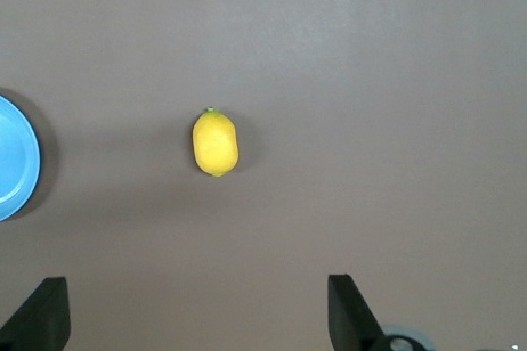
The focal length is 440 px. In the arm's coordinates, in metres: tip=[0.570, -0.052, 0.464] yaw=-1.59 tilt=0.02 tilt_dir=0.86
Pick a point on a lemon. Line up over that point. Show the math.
Lemon: pixel (216, 143)
Spot straight below the gripper: (222, 134)
Gap right in the picture: about -0.009 m
Gap up in the picture: about -0.010 m
Picture right, in the arm's axes = (cos(yaw), sin(yaw)) = (cos(-1.59), sin(-1.59)) = (-0.019, -1.000)
Picture up, in the arm's axes = (-sin(yaw), cos(yaw)) = (1.000, -0.019)
Move = gap right * picture right + gap up * picture up = -0.009 * (-0.019, -1.000) + (-0.010) * (1.000, -0.019) = (-0.010, 0.009) m
Goal = tip + move = (0.570, -0.052) + (-0.010, 0.009) = (0.560, -0.043) m
Length of the move = sqrt((-0.010)^2 + 0.009^2) = 0.013 m
Lined up before moving (within 0.02 m)? 0.013 < 0.02, so yes
